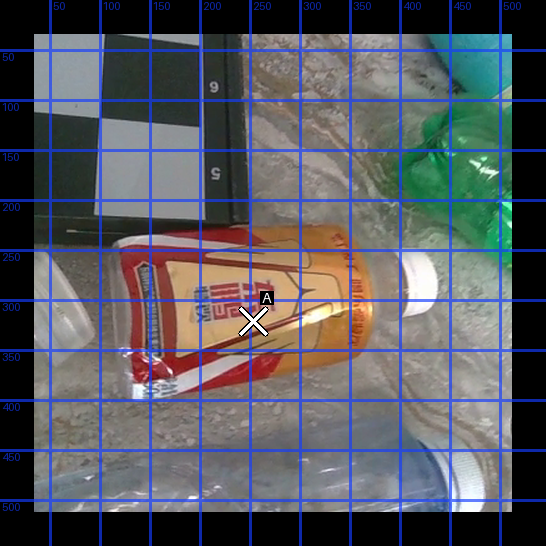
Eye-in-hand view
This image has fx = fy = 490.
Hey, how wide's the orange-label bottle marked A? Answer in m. 0.055 meters
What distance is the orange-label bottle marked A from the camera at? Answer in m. 0.166 meters
